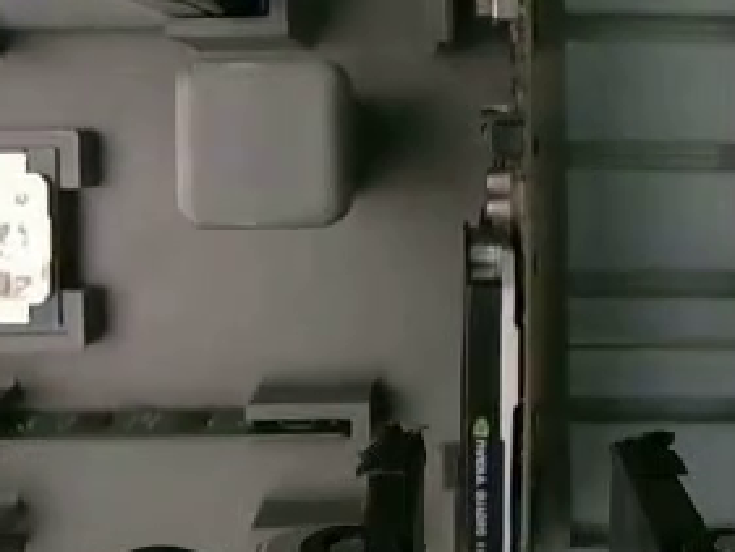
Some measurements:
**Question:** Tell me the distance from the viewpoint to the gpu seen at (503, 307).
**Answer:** About 9 inches from the camera.

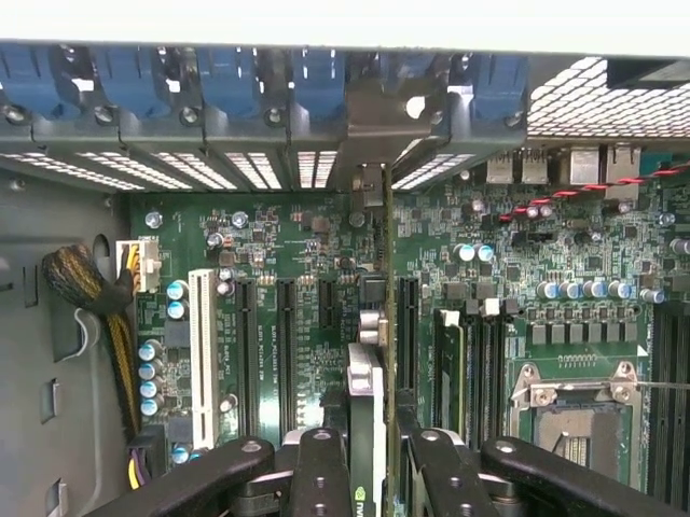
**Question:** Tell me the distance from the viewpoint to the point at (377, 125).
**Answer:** About 4 inches from the camera.

